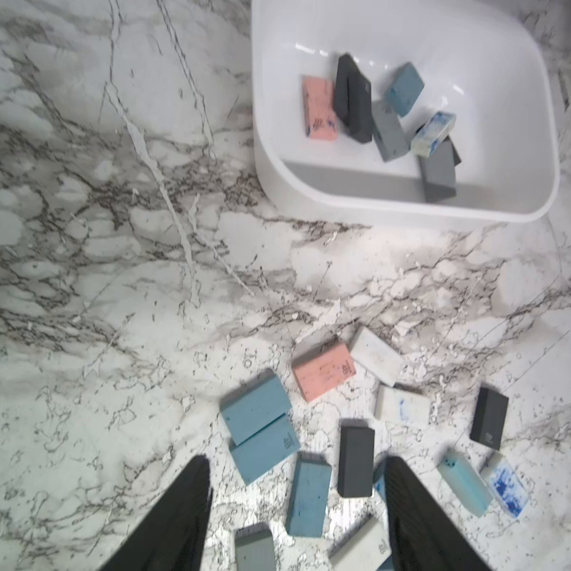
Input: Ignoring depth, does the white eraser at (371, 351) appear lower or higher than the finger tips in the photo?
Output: higher
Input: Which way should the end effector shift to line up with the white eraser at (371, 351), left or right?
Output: right
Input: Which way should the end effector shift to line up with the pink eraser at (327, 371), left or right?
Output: right
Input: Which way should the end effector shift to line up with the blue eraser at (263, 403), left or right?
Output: left
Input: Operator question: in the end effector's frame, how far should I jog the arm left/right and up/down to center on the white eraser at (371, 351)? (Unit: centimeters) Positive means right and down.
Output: [6.1, 6.1]
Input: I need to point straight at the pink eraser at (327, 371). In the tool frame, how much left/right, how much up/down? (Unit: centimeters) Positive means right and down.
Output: [2.6, 6.5]
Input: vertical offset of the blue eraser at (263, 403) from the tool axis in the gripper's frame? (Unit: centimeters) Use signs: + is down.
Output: 7.3
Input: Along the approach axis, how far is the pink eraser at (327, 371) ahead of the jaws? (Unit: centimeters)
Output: 11.9
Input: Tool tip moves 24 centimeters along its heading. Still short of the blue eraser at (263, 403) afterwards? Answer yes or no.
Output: no
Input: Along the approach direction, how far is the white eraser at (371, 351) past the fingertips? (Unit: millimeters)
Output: 135
